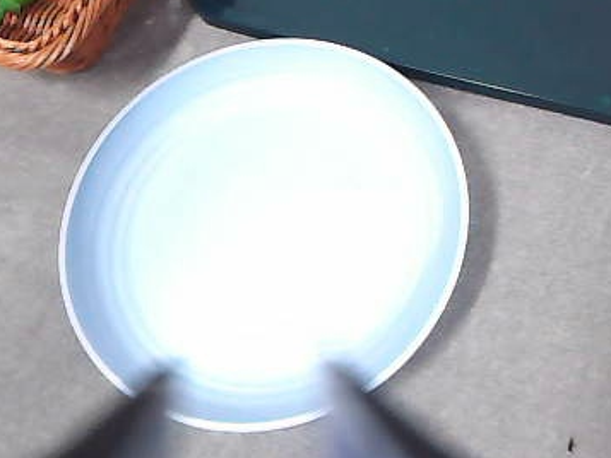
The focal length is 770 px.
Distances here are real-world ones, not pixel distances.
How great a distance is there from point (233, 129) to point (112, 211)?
0.258ft

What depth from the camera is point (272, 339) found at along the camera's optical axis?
362 mm

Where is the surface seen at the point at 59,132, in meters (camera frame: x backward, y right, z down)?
(-0.437, -0.142, -0.056)

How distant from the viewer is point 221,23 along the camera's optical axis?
1.436 feet

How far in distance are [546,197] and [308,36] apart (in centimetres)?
15.2

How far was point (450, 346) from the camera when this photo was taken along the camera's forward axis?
34.5cm

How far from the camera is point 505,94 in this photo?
0.38 m

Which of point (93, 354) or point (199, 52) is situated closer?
point (93, 354)

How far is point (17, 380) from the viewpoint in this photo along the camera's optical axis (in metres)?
0.38

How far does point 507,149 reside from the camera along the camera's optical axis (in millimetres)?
375

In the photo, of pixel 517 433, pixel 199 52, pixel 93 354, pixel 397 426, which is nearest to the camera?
pixel 397 426

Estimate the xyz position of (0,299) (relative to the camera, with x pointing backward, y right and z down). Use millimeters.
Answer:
(-403, -163, 38)

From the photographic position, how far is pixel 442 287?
1.130 ft

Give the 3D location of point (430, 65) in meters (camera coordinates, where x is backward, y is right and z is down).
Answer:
(-0.395, 0.063, -0.083)

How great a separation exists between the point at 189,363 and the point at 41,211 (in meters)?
0.13

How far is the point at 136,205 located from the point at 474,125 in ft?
0.59

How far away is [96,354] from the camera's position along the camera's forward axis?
0.36m

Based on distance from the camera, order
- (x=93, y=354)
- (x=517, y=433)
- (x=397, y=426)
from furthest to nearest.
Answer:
1. (x=93, y=354)
2. (x=517, y=433)
3. (x=397, y=426)

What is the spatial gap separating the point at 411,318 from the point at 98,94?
0.23 metres

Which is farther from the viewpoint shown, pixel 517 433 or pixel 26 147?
pixel 26 147

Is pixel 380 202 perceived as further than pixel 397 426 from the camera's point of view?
Yes

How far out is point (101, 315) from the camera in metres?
0.38
